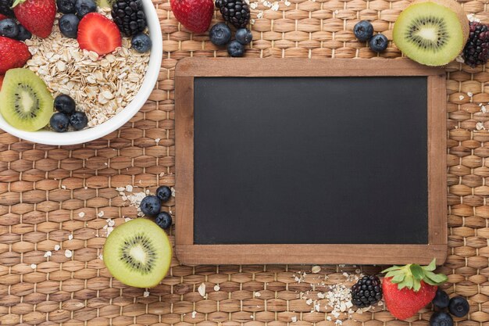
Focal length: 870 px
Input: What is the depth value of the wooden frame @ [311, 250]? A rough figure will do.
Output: 64 cm
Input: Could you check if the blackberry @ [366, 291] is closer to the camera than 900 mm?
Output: yes
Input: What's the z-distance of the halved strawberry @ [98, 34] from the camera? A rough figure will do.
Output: 60 cm
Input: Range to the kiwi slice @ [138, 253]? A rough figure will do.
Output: 63 cm
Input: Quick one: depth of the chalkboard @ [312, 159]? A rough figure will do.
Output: 65 cm
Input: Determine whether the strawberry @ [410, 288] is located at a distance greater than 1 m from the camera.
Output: no
